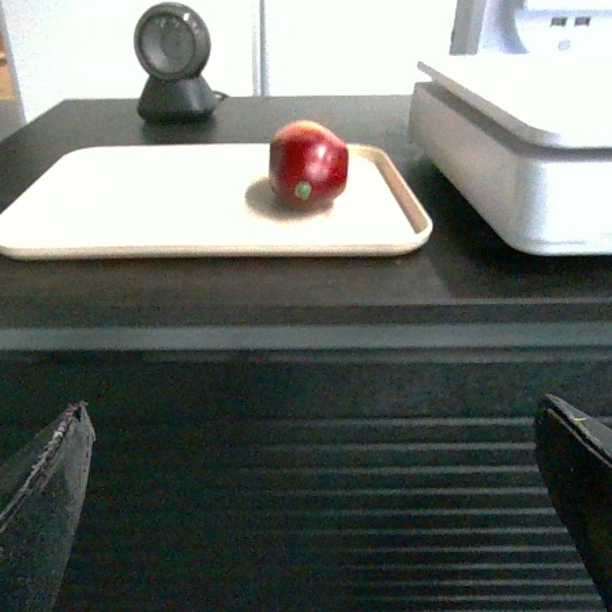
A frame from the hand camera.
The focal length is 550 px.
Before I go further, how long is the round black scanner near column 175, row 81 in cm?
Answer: I make the round black scanner near column 175, row 81 about 13.4 cm.
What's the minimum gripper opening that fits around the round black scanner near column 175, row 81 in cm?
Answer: I'd say 8.4 cm.
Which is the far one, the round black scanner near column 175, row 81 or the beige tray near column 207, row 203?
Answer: The round black scanner is farther.
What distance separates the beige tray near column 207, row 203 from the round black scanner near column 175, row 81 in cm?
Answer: Somewhere around 30.9 cm.
